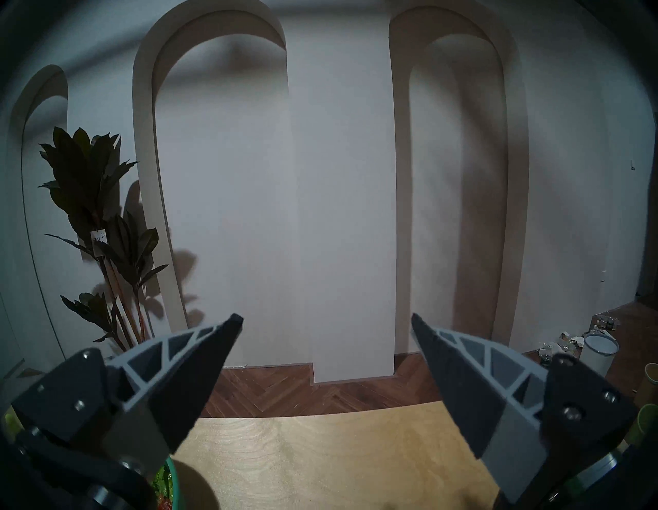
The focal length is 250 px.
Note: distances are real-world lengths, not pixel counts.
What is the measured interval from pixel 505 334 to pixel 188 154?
225.6 centimetres

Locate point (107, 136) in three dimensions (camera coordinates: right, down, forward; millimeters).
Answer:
(-915, -501, 870)

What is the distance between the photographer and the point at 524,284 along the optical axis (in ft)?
4.570

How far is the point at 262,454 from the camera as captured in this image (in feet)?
1.083

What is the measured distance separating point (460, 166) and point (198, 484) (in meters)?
1.716

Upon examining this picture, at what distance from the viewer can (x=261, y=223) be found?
56.04 inches

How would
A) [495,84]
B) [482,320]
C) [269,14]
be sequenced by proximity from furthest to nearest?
1. [482,320]
2. [495,84]
3. [269,14]

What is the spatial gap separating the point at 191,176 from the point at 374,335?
138.5 centimetres

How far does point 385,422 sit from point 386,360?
47.31 inches

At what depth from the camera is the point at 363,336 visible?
1437 millimetres

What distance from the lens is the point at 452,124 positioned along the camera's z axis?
4.440ft

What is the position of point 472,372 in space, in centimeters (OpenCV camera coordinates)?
(4.4, 3.5, 6.9)

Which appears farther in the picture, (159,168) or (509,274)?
(509,274)

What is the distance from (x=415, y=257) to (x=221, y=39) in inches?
66.50

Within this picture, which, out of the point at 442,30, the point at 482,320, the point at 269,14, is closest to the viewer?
the point at 269,14

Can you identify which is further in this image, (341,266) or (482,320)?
(482,320)

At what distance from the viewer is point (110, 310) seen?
123.4 cm

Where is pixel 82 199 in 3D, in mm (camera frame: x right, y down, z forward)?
(-1095, -251, 935)

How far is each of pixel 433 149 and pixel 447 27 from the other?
780 mm

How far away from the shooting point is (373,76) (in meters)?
1.100

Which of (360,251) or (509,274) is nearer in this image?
(360,251)

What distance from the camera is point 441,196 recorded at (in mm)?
1447

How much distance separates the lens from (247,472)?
302 mm
